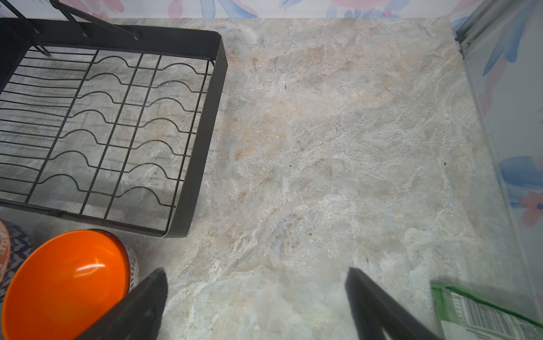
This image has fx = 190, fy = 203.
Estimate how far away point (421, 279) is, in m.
0.242
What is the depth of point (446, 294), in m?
0.228
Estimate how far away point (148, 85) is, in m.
0.330
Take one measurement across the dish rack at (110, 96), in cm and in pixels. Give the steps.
Real size: about 28.4 cm
Opposite edges: (76, 220), (115, 25)
Apparent size = sqrt((115 - 76)^2 + (220 - 25)^2) = 199 px
